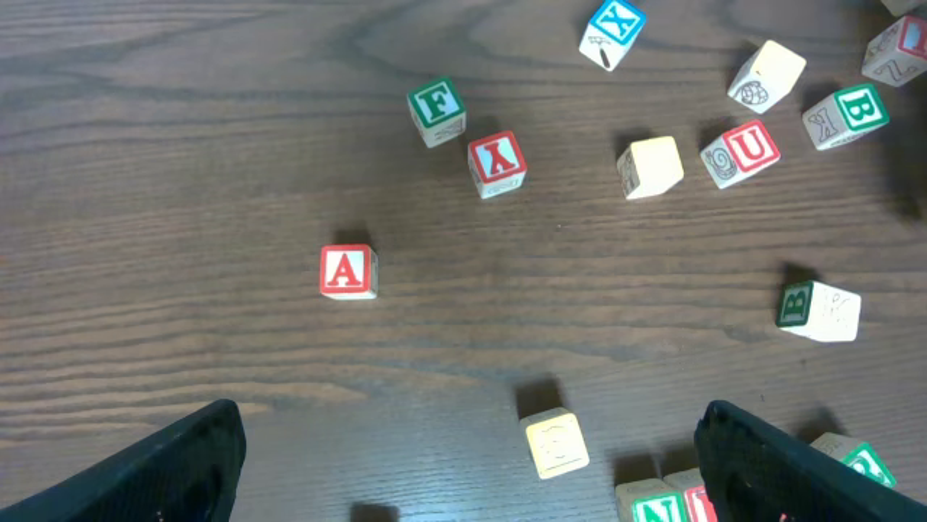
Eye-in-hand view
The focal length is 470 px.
<question>How far past the fingertips, in the pointing direction, is the cube at (345, 271)?
1. 7.2 inches 2. 14.0 inches 3. 27.1 inches 4. 3.7 inches</question>
<answer>1. 7.2 inches</answer>
<question>is the cube at (345, 271) more right than the gripper fingers
1. Yes 2. No</question>
<answer>2. No</answer>
